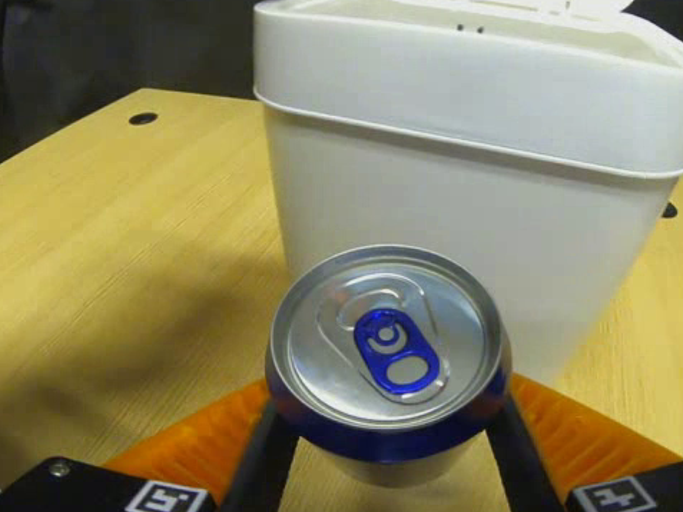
I want to know how far the pale wood-grain tabletop at (95, 258) is from the desktop garbage bin at (486, 145). Reply in plain English. Straight-line distance, the pale wood-grain tabletop at (95, 258) to the desktop garbage bin at (486, 145): 44.5 cm.
What's the distance between the point at (311, 256) and the point at (297, 394)? Answer in a sentence. The real-world distance between the point at (311, 256) and the point at (297, 394) is approximately 16.2 cm.
Depth comparison between the pale wood-grain tabletop at (95, 258) and the desktop garbage bin at (486, 145): which is farther? Answer in a sentence. Of the pale wood-grain tabletop at (95, 258) and the desktop garbage bin at (486, 145), the one sitting further away is the pale wood-grain tabletop.
Could you tell me how far apart the point at (541, 386) and the point at (546, 200) really are? Answer in a sentence. The point at (541, 386) and the point at (546, 200) are 9.5 cm apart.
How far away from the viewer does the point at (362, 100) sit? Answer in a sentence. As far as I can tell, the point at (362, 100) is 18.1 cm from the camera.
